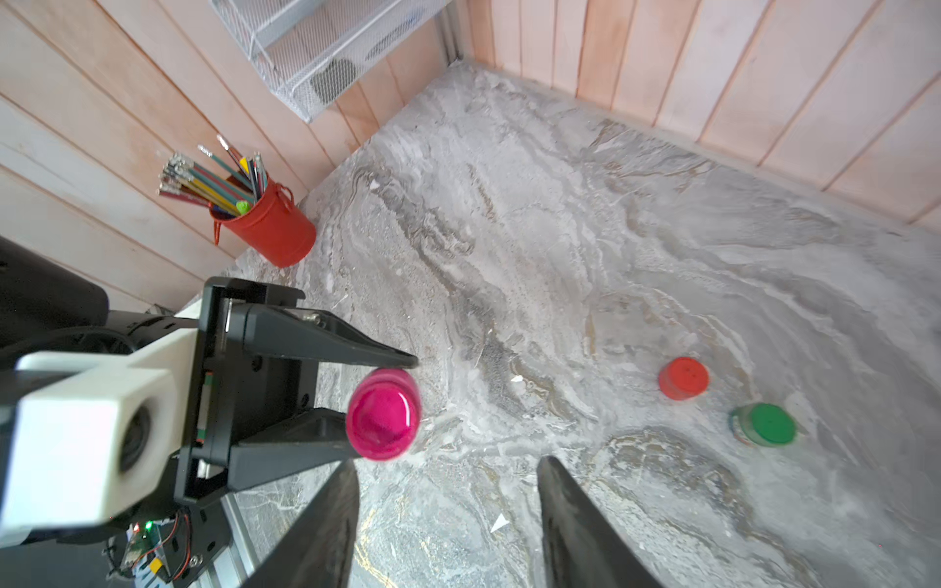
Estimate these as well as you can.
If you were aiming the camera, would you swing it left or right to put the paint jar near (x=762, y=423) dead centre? Right
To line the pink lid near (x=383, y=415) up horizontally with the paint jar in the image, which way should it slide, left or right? Right
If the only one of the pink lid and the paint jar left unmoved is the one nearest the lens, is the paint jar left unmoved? No
